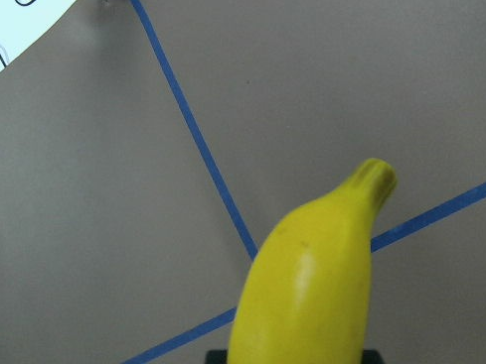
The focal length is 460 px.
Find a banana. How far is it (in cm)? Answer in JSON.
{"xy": [302, 309], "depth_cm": 12.4}
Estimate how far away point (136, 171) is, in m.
0.493
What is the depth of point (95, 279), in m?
0.499
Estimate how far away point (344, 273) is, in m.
0.132
